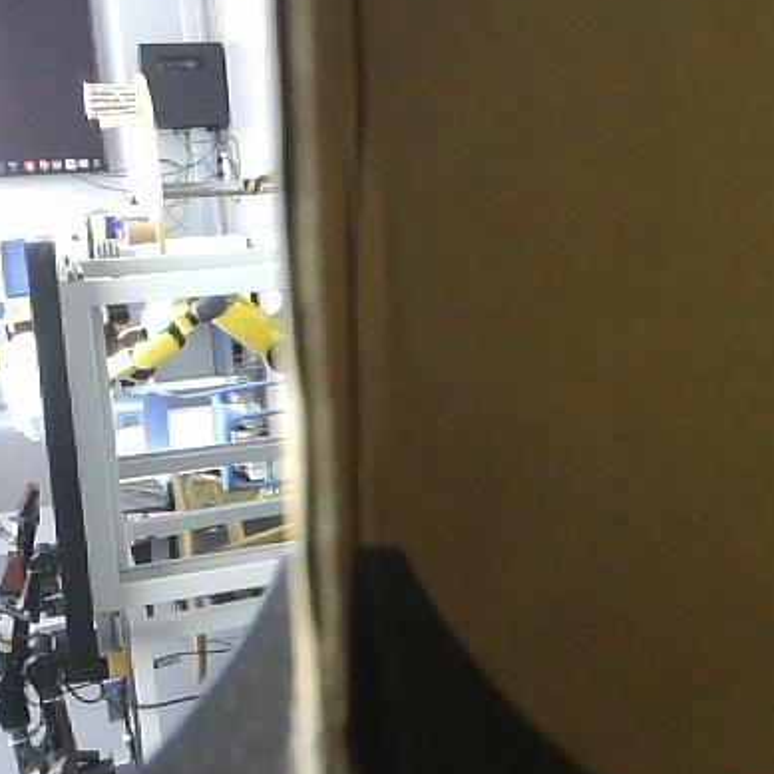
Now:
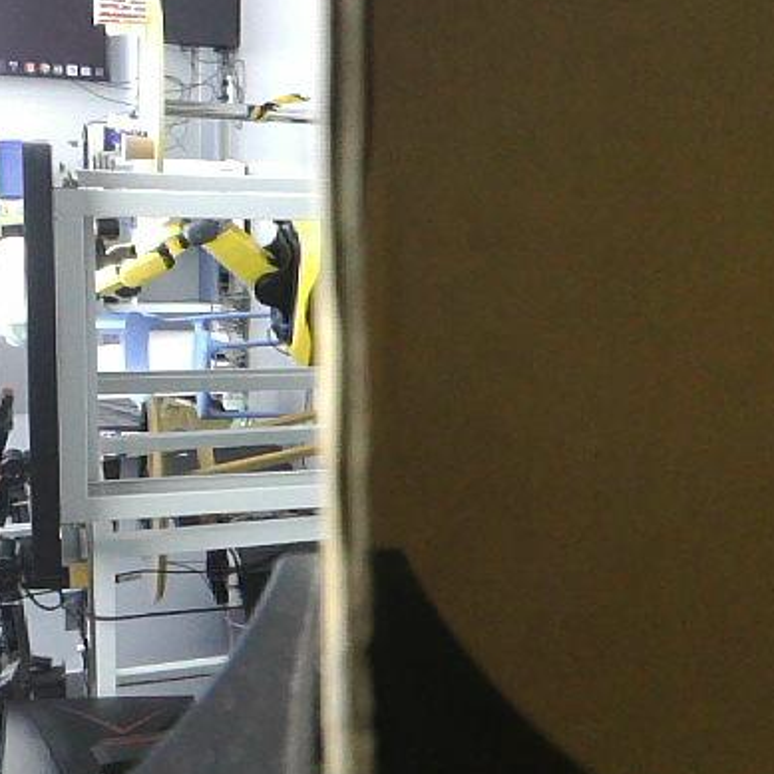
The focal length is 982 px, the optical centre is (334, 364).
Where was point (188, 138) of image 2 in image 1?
[188, 217]
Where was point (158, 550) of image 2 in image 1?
[195, 630]
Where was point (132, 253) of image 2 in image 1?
[143, 336]
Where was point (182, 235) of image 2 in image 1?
[190, 313]
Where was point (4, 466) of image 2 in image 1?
[35, 561]
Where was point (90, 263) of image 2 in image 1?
[102, 350]
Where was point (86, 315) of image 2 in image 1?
[101, 401]
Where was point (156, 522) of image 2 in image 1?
[191, 602]
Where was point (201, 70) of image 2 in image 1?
[196, 150]
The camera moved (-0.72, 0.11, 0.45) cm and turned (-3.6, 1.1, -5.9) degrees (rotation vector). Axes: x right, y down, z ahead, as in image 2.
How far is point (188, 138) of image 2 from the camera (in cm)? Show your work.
Match in image 1: (188, 217)
Lens distortion: small
Corrected for the turn = (188, 217) rotated by (3.6, -1.1, 5.9) degrees = (186, 137)
Parallax in x = 186 − 188 = -2 px, too small to triangulate
Depth by eye ≈ 501.1 cm
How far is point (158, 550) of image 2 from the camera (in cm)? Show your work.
Match in image 1: (195, 630)
Lens distortion: small
Corrected for the turn = (195, 630) rotated by (3.6, -1.1, 5.9) degrees = (155, 549)
Parallax in x = 155 − 158 = -3 px, too small to triangulate
Depth by eye ≈ 201.6 cm
